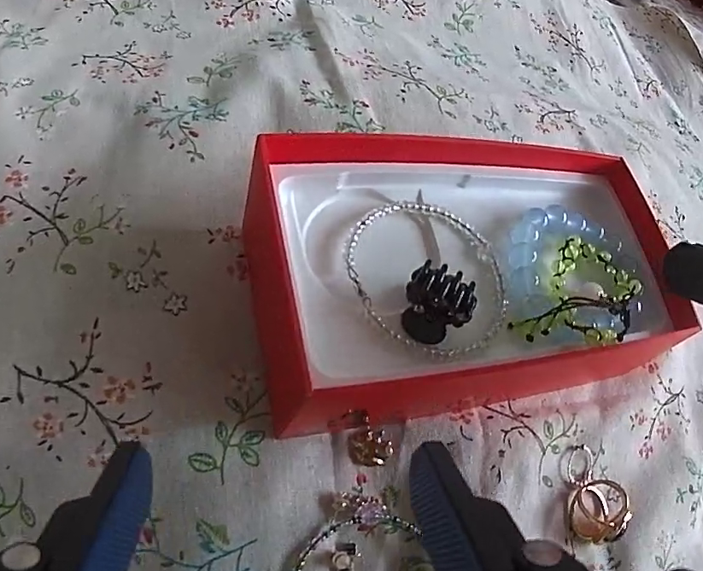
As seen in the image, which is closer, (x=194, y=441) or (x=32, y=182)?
(x=194, y=441)

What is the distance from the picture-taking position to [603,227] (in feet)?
0.73

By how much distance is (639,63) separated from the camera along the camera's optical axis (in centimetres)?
42.9

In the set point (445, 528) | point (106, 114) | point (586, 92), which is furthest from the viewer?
point (586, 92)

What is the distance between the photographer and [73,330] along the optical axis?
173 mm

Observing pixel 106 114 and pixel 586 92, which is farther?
pixel 586 92

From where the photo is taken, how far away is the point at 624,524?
7.24 inches

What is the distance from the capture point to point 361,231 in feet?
0.63

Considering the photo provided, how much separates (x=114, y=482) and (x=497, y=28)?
419 millimetres

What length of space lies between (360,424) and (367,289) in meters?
0.05

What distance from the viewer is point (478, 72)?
0.34 metres

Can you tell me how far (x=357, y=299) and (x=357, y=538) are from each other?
8.7 cm

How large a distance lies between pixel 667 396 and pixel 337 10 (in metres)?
0.32

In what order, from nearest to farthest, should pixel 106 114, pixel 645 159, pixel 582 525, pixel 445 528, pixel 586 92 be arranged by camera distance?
pixel 445 528 → pixel 582 525 → pixel 106 114 → pixel 645 159 → pixel 586 92

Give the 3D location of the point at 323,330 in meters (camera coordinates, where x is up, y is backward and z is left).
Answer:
(-0.014, -0.167, 0.009)

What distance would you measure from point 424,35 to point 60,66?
24.8cm

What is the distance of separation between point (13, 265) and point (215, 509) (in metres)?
0.12

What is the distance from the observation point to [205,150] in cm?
22.5

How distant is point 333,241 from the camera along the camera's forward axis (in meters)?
0.19

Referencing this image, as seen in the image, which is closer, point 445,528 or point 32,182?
point 445,528

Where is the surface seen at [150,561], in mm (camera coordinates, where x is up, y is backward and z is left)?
(-92, -149, 65)

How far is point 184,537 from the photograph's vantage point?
0.510 feet

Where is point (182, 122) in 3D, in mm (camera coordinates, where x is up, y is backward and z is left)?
(78, -230, 77)
